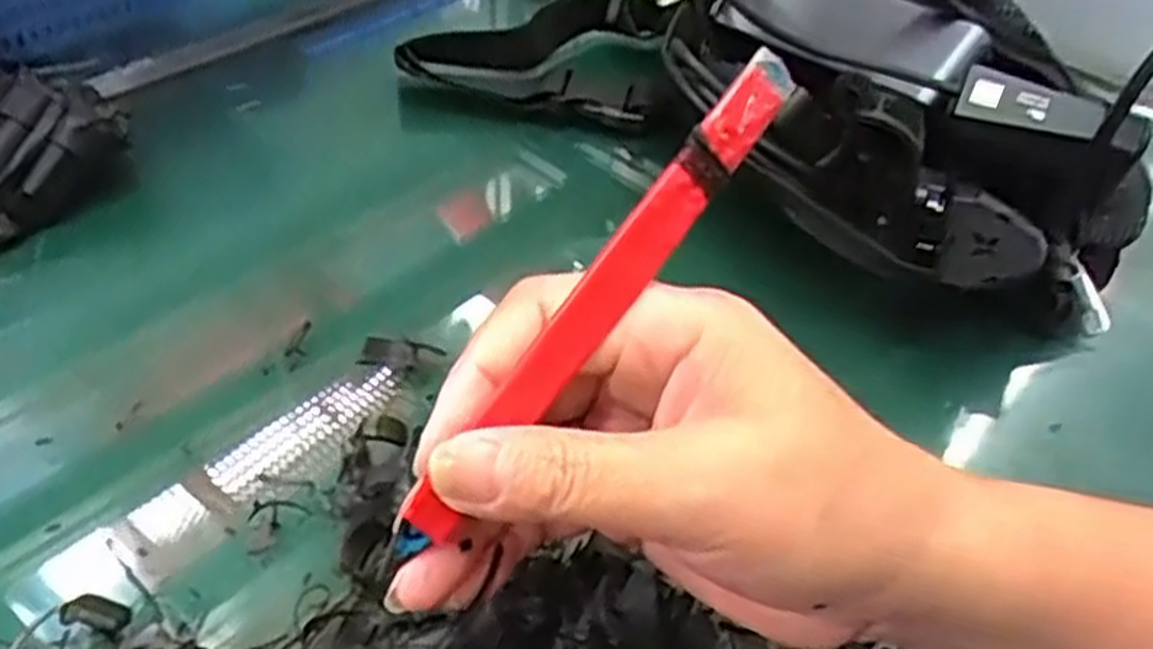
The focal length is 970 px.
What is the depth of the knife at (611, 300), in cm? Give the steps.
Opposite edges: (782, 61), (402, 554)
Real size across the line of sight ≈ 14.4 cm
Size in pixels = √((782 − 402)² + (554 − 61)²) = 622 px
Distance from the camera = focal length × real size / size in pixels = 970 × 14.4 / 622 = 22.5 cm
